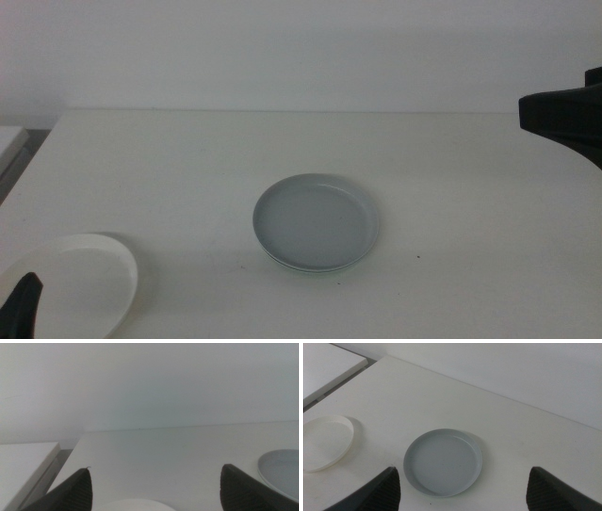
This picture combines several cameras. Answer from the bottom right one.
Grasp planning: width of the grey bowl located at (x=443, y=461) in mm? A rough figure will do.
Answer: approx. 188 millimeters
